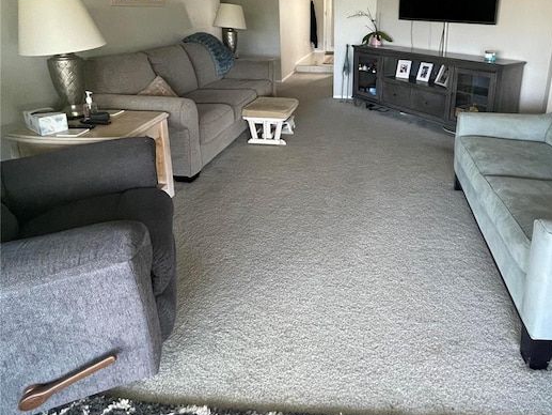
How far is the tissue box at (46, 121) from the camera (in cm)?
243.2
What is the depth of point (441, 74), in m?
4.87
